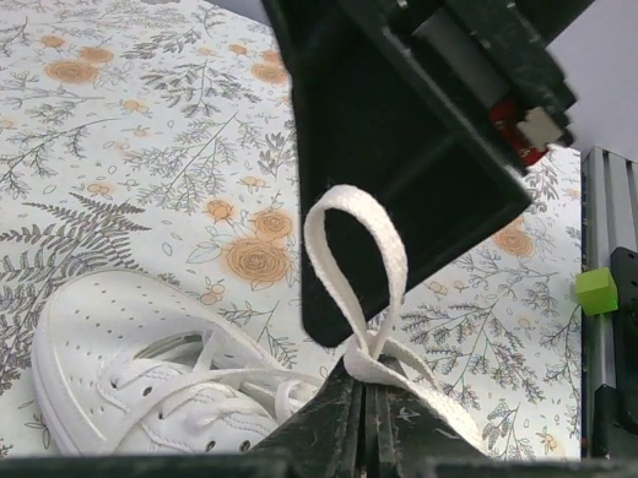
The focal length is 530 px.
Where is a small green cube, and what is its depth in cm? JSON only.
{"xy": [595, 284], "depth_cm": 40.6}
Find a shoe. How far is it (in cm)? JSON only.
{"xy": [157, 383], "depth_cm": 19.2}
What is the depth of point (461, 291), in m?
0.391
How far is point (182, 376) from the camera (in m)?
0.190
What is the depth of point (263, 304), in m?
0.331
